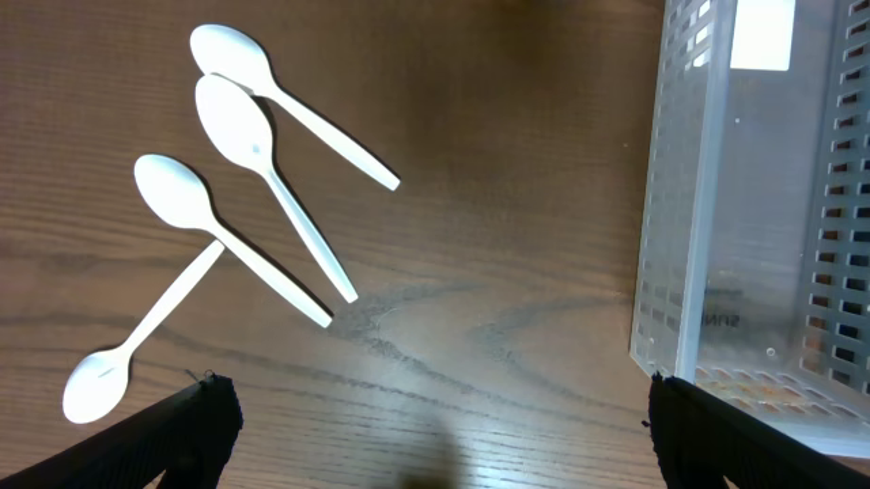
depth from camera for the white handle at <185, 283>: That's 29.5 cm.
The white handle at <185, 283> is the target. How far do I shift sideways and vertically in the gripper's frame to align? It's 17.0 cm left and 8.0 cm down.
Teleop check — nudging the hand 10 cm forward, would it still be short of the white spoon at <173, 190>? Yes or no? yes
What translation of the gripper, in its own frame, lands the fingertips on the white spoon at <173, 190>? The gripper should go 17.5 cm left, 2.3 cm down and 20.4 cm forward.
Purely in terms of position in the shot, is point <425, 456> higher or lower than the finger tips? In the shot, point <425, 456> appears lower than the finger tips.
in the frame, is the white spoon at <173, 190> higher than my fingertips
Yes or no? Yes.
